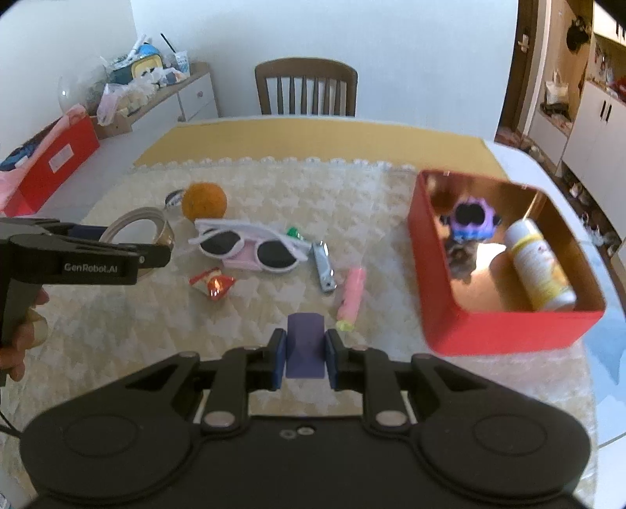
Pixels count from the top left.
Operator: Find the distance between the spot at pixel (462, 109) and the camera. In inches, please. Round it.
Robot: 39 in
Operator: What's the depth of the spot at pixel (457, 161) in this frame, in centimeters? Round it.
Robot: 41 cm
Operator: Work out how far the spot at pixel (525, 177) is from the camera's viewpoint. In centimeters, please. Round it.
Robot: 39 cm
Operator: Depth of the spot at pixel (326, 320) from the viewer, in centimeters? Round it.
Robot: 25 cm
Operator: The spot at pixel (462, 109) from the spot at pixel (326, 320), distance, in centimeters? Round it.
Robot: 123 cm
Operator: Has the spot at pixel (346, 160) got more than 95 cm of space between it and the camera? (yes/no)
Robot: no
